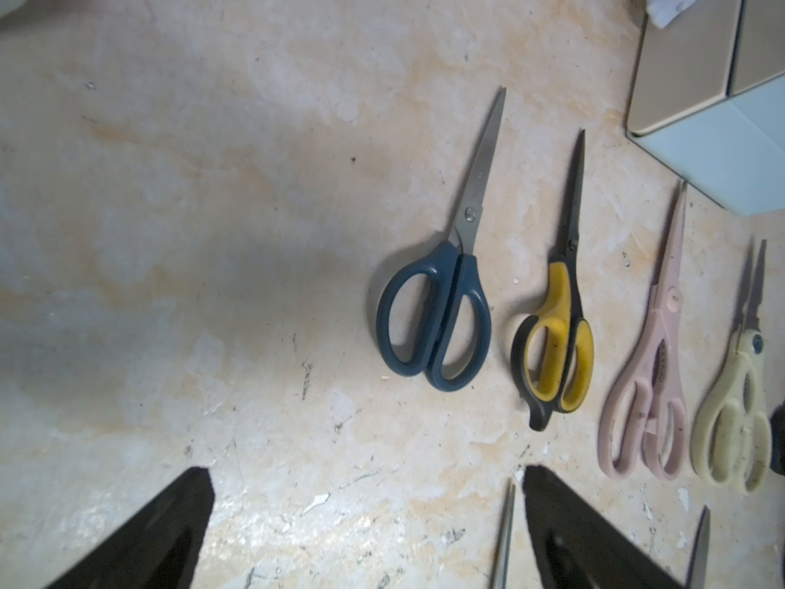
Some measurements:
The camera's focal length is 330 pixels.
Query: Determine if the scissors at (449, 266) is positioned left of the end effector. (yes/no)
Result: No.
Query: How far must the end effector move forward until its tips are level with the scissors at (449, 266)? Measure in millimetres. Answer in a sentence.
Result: Depth-wise, along the approach, the scissors at (449, 266) lies in front of the fingers by 96 millimeters.
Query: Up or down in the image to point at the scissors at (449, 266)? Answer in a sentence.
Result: Aiming the end effector at the scissors at (449, 266) requires, in the camera image, a move up.
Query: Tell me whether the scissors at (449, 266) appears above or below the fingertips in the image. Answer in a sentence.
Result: The scissors at (449, 266) appears above the fingertips in the image.
